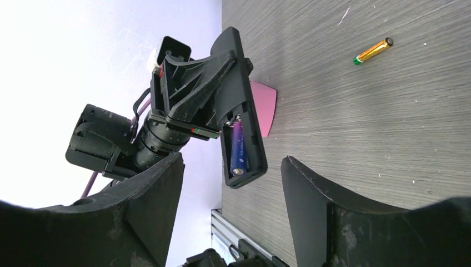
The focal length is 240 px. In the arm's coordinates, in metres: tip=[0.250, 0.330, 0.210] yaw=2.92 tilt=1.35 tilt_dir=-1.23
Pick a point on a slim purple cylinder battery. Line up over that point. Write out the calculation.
Slim purple cylinder battery: at (237, 153)
Spot straight below the gripper: (256, 161)
Offset right in the picture ≈ -0.012 m
Offset up in the picture ≈ 0.006 m
Picture right, in the arm's axes = (cos(yaw), sin(yaw)) = (cos(2.92), sin(2.92)) = (-0.976, 0.220)
Picture up, in the arm's axes = (-sin(yaw), cos(yaw)) = (-0.220, -0.976)
Move = offset right × picture right + offset up × picture up = -0.012 × (-0.976, 0.220) + 0.006 × (-0.220, -0.976) = (0.010, -0.008) m
Goal = tip + move = (0.250, 0.330) + (0.010, -0.008) = (0.260, 0.322) m
Length of the move = √(0.010² + (-0.008)²) = 0.013 m
Already lined up (within 0.02 m)? 0.013 < 0.02, so yes
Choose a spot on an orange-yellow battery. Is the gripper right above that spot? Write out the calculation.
Orange-yellow battery: at (385, 44)
Spot straight below the gripper: (256, 161)
Offset right in the picture ≈ -0.020 m, ignoring height (the point only appears right of the landing spot because of the viewpoint)
Offset up in the picture ≈ 0.121 m
Picture right, in the arm's axes = (cos(yaw), sin(yaw)) = (cos(2.92), sin(2.92)) = (-0.976, 0.220)
Picture up, in the arm's axes = (-sin(yaw), cos(yaw)) = (-0.220, -0.976)
Move = offset right × picture right + offset up × picture up = -0.020 × (-0.976, 0.220) + 0.121 × (-0.220, -0.976) = (-0.007, -0.122) m
Goal = tip + move = (0.250, 0.330) + (-0.007, -0.122) = (0.243, 0.208) m
Length of the move = √((-0.007)² + (-0.122)²) = 0.122 m
Lined up (within 0.02 m)? 0.122 ≥ 0.02, so no
